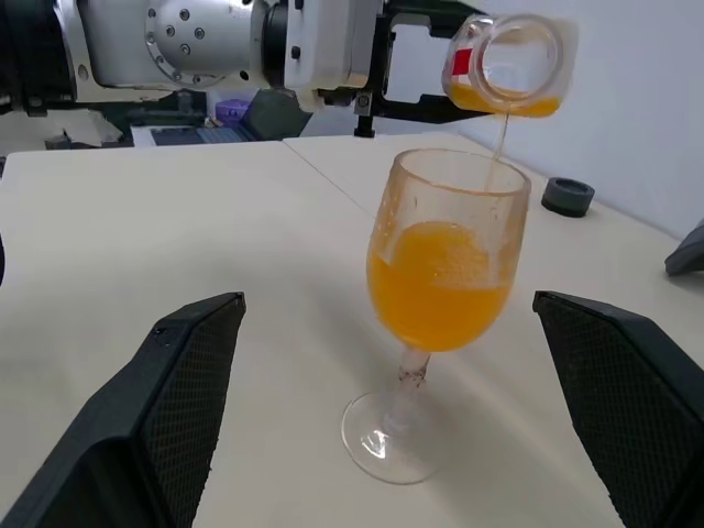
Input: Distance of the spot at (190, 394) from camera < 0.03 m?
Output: No
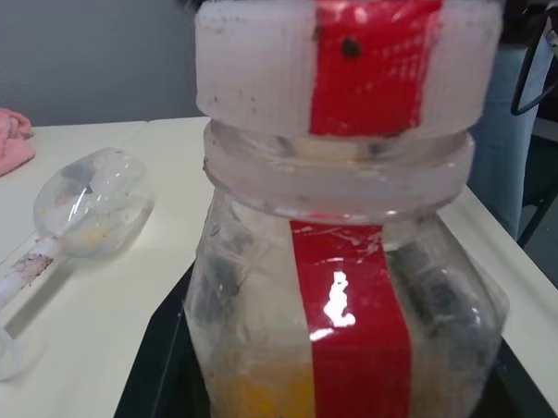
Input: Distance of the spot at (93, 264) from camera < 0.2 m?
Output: No
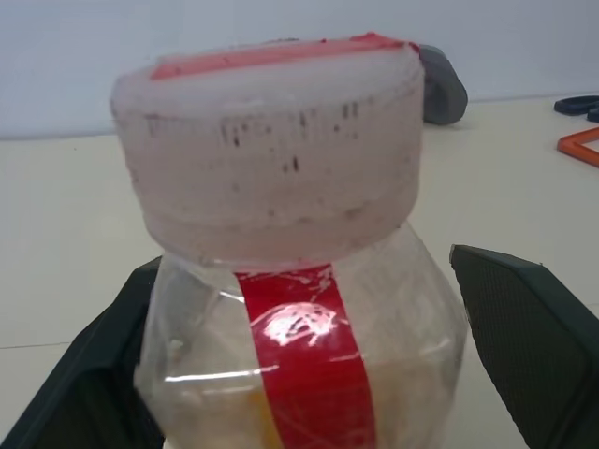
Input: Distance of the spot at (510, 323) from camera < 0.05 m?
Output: No
